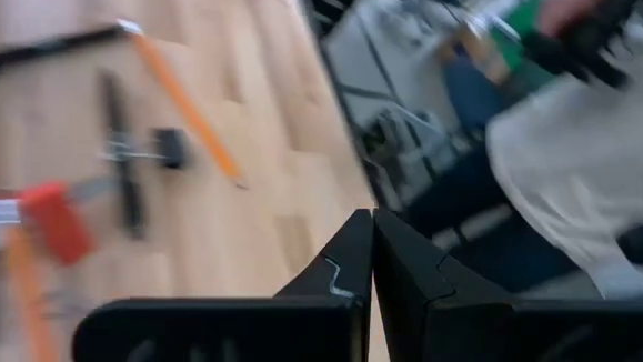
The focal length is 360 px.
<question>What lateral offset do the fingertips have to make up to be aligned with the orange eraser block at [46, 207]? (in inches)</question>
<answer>Something like 7.1 inches left.</answer>
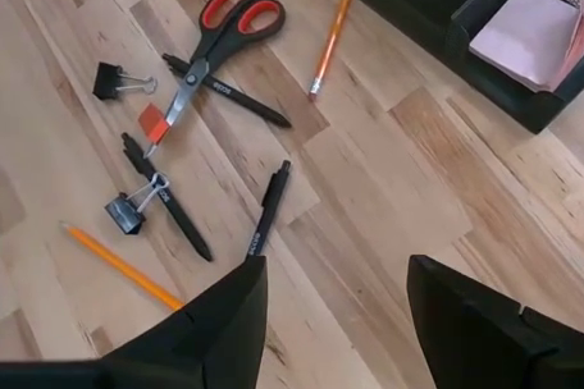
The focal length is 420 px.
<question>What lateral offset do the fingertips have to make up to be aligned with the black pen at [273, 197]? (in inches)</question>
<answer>Something like 1.4 inches left.</answer>
